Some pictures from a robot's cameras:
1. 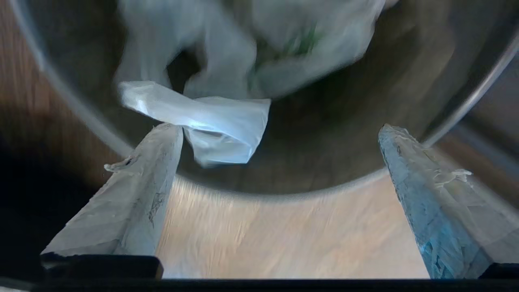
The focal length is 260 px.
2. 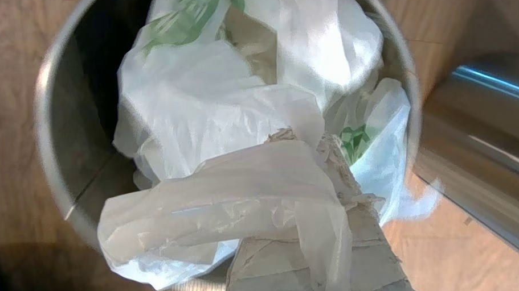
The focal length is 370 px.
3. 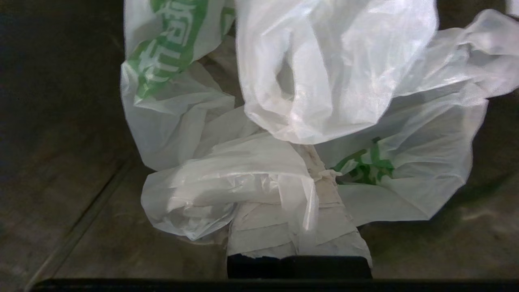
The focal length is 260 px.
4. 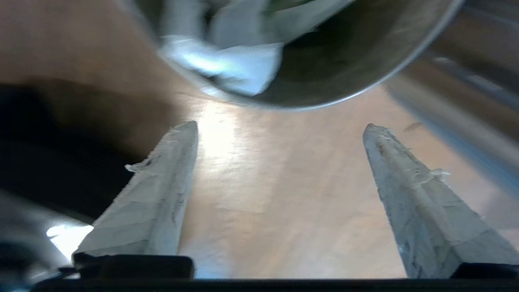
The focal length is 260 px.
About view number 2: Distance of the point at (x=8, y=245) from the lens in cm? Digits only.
52.2
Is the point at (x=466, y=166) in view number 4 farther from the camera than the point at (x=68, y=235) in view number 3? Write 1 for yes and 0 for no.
1
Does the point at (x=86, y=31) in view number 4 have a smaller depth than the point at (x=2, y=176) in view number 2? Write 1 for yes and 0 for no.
1
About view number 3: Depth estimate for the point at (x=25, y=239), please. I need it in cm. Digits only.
36.5
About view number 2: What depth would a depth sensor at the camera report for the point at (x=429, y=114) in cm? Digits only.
53.7
